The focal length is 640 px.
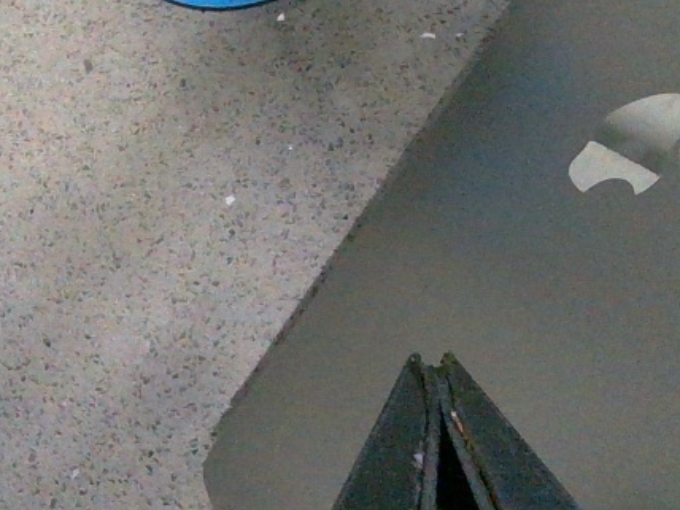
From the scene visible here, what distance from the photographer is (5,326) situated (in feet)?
0.885

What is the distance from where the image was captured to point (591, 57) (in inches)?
9.38

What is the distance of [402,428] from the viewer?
0.262 feet

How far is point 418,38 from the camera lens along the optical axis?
0.261 meters

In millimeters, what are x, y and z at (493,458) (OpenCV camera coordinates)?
(18, 24, 75)

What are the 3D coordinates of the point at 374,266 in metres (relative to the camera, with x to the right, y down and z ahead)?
(0.013, 0.004, 0.238)

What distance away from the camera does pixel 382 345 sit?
0.754ft

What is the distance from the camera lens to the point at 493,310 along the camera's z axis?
0.223m

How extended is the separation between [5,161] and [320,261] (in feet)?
0.518

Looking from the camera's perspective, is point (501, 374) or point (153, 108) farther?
point (153, 108)

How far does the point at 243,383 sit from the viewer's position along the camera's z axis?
0.783 ft

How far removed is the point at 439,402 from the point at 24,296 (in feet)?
0.776

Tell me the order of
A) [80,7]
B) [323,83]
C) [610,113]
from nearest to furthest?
[610,113]
[323,83]
[80,7]

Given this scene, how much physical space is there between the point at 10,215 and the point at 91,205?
0.130 ft

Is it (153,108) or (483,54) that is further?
(153,108)

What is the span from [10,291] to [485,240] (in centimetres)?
19.9

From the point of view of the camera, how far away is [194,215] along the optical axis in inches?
10.36

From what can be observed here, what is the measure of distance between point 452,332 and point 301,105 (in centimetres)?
11.4

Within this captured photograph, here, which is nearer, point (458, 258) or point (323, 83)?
point (458, 258)

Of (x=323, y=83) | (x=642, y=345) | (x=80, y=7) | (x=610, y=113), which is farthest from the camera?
(x=80, y=7)

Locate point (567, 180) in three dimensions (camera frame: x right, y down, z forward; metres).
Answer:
(0.083, -0.027, 0.228)

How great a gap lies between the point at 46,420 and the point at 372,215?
0.498 feet

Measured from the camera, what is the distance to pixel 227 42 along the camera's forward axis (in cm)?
28.2
